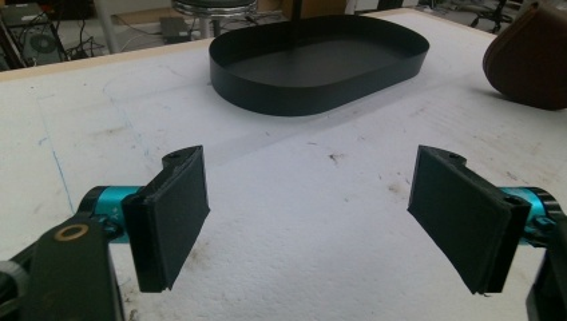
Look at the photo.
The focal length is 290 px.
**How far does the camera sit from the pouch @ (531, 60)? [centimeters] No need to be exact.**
approx. 30 cm

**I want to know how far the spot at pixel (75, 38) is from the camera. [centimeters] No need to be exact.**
approx. 187 cm

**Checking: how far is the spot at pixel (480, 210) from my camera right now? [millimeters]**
approx. 72 mm

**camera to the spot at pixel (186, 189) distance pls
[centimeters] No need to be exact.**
approx. 9 cm

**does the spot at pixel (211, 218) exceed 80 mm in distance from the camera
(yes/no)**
yes

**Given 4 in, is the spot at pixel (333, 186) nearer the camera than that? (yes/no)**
no

